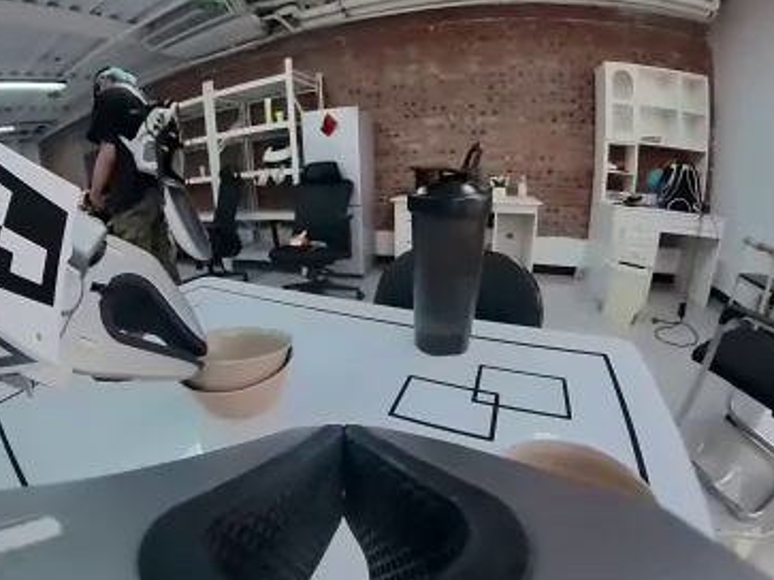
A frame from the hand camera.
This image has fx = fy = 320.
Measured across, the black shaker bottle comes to 7.3 cm.
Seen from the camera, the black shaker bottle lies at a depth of 31.2 cm.
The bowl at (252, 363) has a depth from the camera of 25.3 cm.
